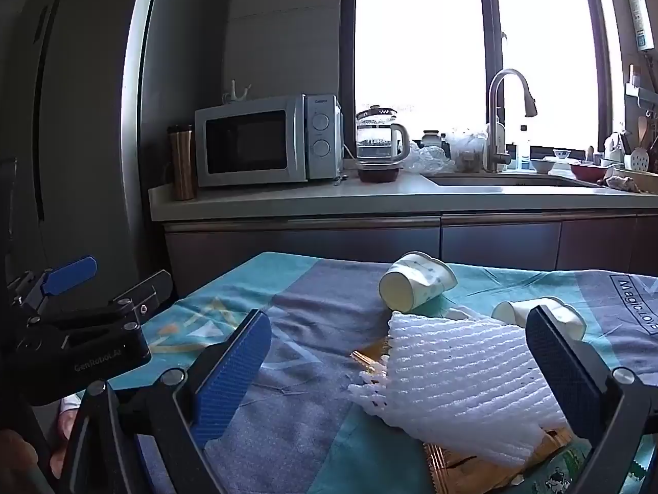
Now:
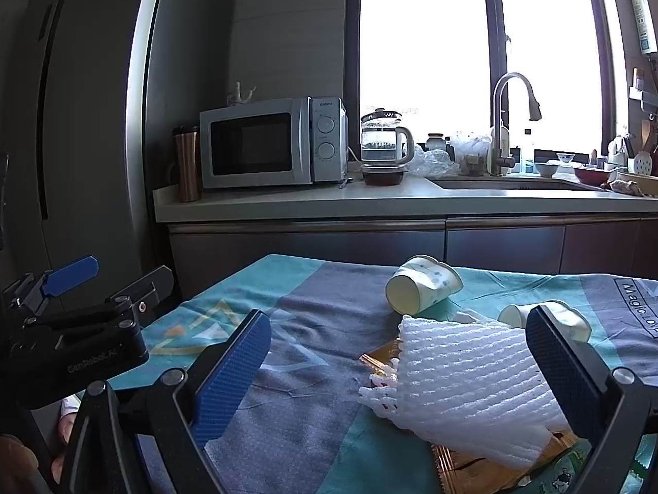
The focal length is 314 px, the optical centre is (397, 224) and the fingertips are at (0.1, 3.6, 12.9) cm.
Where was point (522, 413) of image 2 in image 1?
[515, 411]
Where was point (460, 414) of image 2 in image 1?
[450, 412]
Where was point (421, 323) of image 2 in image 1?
[411, 319]
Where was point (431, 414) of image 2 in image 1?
[421, 412]
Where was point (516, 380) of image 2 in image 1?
[507, 378]
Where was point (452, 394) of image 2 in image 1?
[442, 391]
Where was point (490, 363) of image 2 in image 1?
[481, 360]
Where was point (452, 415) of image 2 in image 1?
[442, 413]
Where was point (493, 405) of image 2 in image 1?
[484, 402]
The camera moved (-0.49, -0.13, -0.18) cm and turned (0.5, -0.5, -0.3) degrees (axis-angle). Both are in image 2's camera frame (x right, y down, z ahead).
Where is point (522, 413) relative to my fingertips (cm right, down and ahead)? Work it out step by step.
In image 1: (515, 411)
Lens distortion: too large to triangulate
Depth by eye ~ 14.2 cm
Right of the camera ~ 7.0 cm
Down from the camera ~ 10.6 cm
Offset = (right, down, depth) - fingertips = (7.0, 10.6, 14.2) - (0.1, 3.6, 12.9) = (6.9, 7.0, 1.3) cm
Between the fingers? no
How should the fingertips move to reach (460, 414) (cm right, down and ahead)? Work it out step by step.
In image 1: (450, 412)
Lens distortion: too large to triangulate
Depth by eye ~ 14.1 cm
Right of the camera ~ 3.3 cm
Down from the camera ~ 10.0 cm
Offset = (right, down, depth) - fingertips = (3.3, 10.0, 14.1) - (0.1, 3.6, 12.9) = (3.2, 6.4, 1.2) cm
Between the fingers? no
